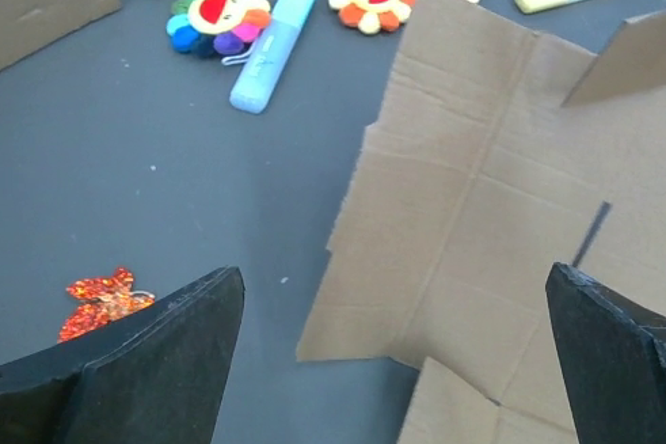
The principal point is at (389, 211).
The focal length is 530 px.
Prompt: Estimate the offset from the camera to the small colourful toy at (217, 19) in centimetres, expressed along x right, y down, z forward.
Response: -11.6, -12.9, 35.5

